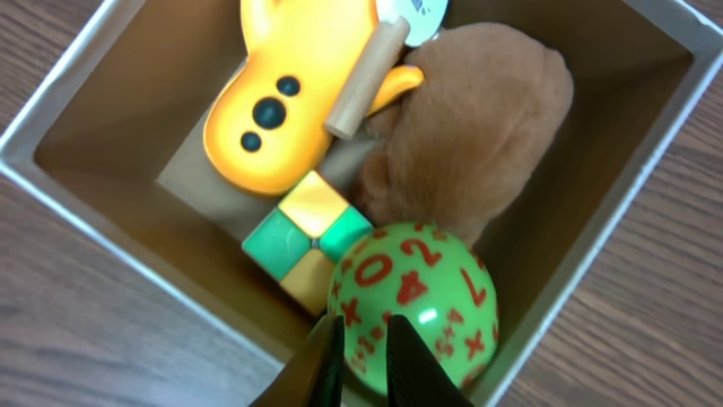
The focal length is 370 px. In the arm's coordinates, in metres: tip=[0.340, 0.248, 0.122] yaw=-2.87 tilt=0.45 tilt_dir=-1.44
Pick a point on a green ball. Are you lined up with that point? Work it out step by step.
Green ball: pixel (410, 273)
Going straight down, the gripper lands at: (353, 311)
Offset right in the image ≈ 0.018 m
Offset up in the image ≈ 0.013 m
Image right, in the arm's axes = (cos(yaw), sin(yaw)) = (cos(-2.87), sin(-2.87)) = (-0.963, -0.268)
Image up, in the arm's axes = (-sin(yaw), cos(yaw)) = (0.268, -0.963)
Move = offset right × image right + offset up × image up = 0.018 × (-0.963, -0.268) + 0.013 × (0.268, -0.963) = (-0.014, -0.017) m
Target = tip + move = (0.340, 0.248) + (-0.014, -0.017) = (0.326, 0.231) m
Distance to move = √((-0.014)² + (-0.017)²) = 0.022 m
Lined up (within 0.02 m)? 0.022 ≥ 0.02, so no
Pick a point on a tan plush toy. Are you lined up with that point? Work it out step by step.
Tan plush toy: pixel (468, 131)
Going straight down, the gripper lands at: (353, 311)
Offset right in the image ≈ 0.044 m
Offset up in the image ≈ 0.062 m
Image right, in the arm's axes = (cos(yaw), sin(yaw)) = (cos(-2.87), sin(-2.87)) = (-0.963, -0.268)
Image up, in the arm's axes = (-sin(yaw), cos(yaw)) = (0.268, -0.963)
Move = offset right × image right + offset up × image up = 0.044 × (-0.963, -0.268) + 0.062 × (0.268, -0.963) = (-0.026, -0.071) m
Target = tip + move = (0.340, 0.248) + (-0.026, -0.071) = (0.314, 0.177) m
Distance to move = √((-0.026)² + (-0.071)²) = 0.076 m
Lined up (within 0.02 m)? 0.076 ≥ 0.02, so no
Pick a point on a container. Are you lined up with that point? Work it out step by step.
Container: pixel (98, 153)
Going straight down, the gripper lands at: (353, 311)
Offset right in the image ≈ -0.109 m
Offset up in the image ≈ 0.056 m
Image right, in the arm's axes = (cos(yaw), sin(yaw)) = (cos(-2.87), sin(-2.87)) = (-0.963, -0.268)
Image up, in the arm's axes = (-sin(yaw), cos(yaw)) = (0.268, -0.963)
Move = offset right × image right + offset up × image up = -0.109 × (-0.963, -0.268) + 0.056 × (0.268, -0.963) = (0.120, -0.025) m
Target = tip + move = (0.340, 0.248) + (0.120, -0.025) = (0.460, 0.223) m
Distance to move = √(0.120² + (-0.025)²) = 0.123 m
Lined up (within 0.02 m)? 0.123 ≥ 0.02, so no
